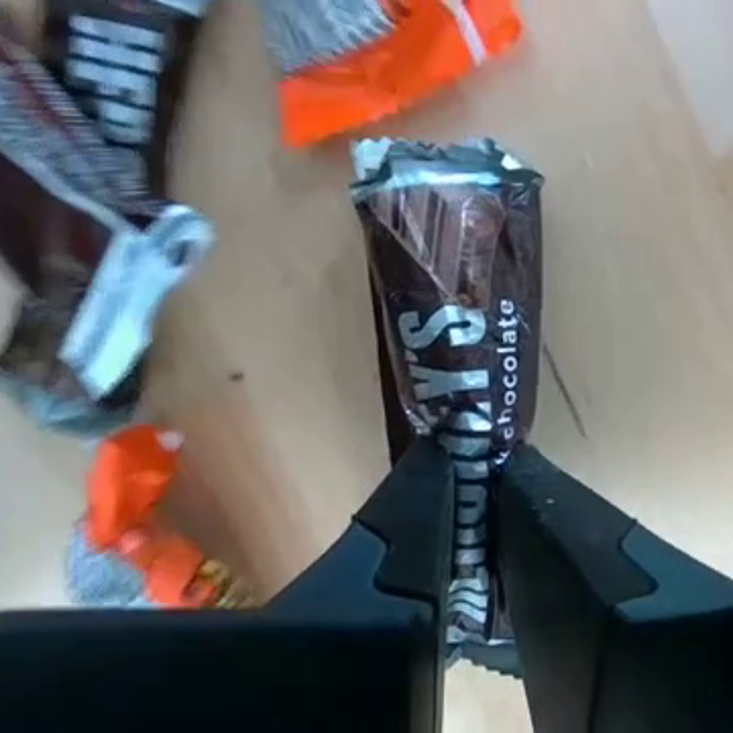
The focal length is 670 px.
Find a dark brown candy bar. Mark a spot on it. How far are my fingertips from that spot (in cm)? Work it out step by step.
Where the fingertips would meet: at (490, 475), depth ≈ 10.9 cm
Dark brown candy bar: at (115, 41), depth ≈ 10.5 cm
Forward = object depth − fingertip depth = 10.5 − 10.9 = -0.4 cm
Right of the fingertips ≈ -6.0 cm
Down from the fingertips ≈ -6.9 cm
Straight-line distance = √(forward² + right² + down²) = √((-0.4)² + (-6.0)² + (-6.9)²) = 9.2 cm
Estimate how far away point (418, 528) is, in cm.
7.3
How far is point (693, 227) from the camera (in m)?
0.100
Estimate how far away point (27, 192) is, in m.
0.100
